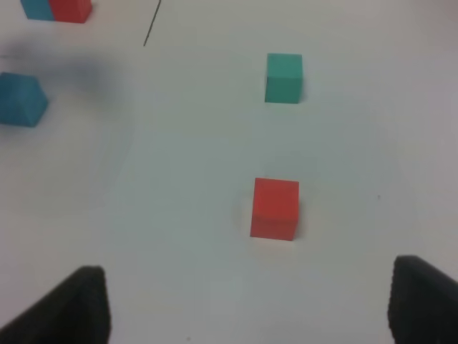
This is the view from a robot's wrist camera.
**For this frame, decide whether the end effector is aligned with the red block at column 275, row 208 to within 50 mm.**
No

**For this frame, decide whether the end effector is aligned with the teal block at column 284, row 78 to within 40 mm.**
No

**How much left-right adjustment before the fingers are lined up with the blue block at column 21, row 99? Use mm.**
Left: 209 mm

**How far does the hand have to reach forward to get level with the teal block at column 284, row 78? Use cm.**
39.4 cm

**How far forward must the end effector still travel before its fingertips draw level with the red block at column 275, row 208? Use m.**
0.235 m

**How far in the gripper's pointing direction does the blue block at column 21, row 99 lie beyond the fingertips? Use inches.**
14.2 in

